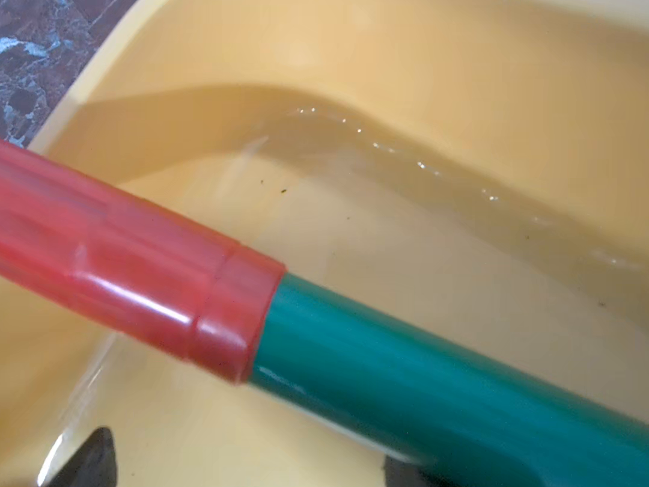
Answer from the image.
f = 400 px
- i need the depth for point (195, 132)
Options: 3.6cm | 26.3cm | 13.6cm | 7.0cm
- 13.6cm
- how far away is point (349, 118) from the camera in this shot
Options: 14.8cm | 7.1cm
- 14.8cm
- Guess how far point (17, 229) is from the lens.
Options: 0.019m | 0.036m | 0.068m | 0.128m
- 0.068m
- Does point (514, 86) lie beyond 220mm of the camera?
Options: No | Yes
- No
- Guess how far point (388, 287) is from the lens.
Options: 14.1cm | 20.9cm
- 14.1cm
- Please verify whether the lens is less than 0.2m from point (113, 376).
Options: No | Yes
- Yes
